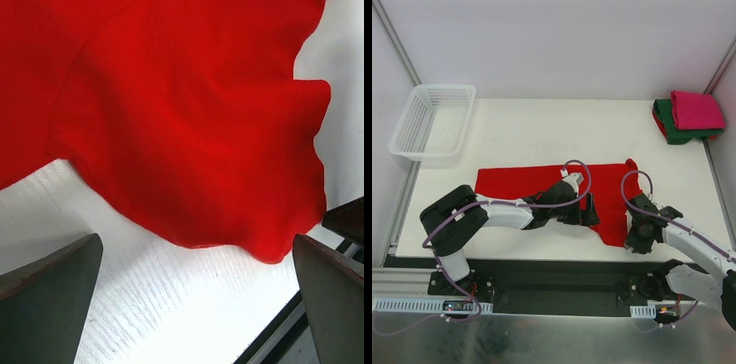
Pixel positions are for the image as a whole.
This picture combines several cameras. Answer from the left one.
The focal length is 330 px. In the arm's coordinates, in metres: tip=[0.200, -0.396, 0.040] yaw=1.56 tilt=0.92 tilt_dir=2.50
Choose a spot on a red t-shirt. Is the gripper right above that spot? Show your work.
Red t-shirt: pixel (181, 125)
Going straight down, the gripper lands at: (172, 232)
Offset right in the picture ≈ 0.006 m
Offset up in the picture ≈ 0.053 m
Picture right, in the arm's axes = (cos(yaw), sin(yaw)) = (cos(1.56), sin(1.56)) = (0.011, 1.000)
Picture up, in the arm's axes = (-sin(yaw), cos(yaw)) = (-1.000, 0.011)
Move = offset right × picture right + offset up × picture up = 0.006 × (0.011, 1.000) + 0.053 × (-1.000, 0.011) = (-0.053, 0.007) m
New position = tip + move = (0.200, -0.396) + (-0.053, 0.007) = (0.147, -0.389) m
Length of the move = √((-0.053)² + 0.007²) = 0.053 m
Lined up (within 0.02 m)? 0.053 ≥ 0.02, so no
